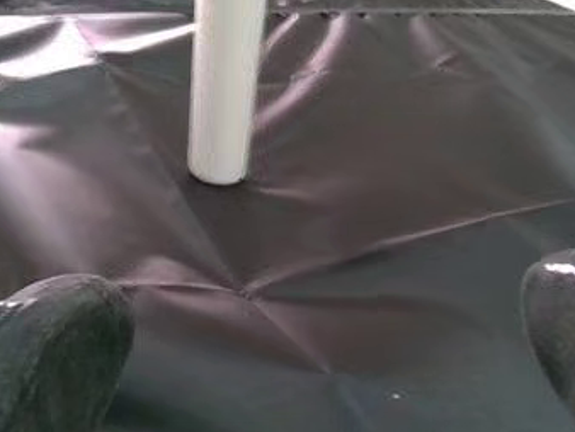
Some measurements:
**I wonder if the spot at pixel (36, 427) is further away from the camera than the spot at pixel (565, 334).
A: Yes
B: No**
B

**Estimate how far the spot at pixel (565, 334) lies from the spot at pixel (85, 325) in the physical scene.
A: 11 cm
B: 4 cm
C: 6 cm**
C

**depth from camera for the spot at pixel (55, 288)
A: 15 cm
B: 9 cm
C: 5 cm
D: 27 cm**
B

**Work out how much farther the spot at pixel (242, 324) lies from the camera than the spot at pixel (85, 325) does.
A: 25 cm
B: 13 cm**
B

